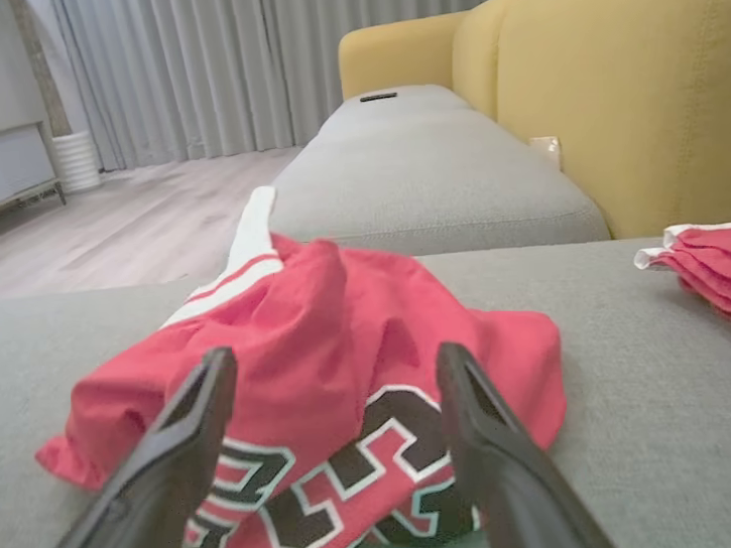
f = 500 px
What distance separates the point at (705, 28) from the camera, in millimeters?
547 mm
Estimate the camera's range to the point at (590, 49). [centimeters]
81 cm
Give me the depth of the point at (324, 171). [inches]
37 in
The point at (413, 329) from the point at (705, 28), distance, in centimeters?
53 cm
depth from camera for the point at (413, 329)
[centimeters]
24 cm
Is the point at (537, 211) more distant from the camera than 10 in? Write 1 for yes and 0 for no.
1
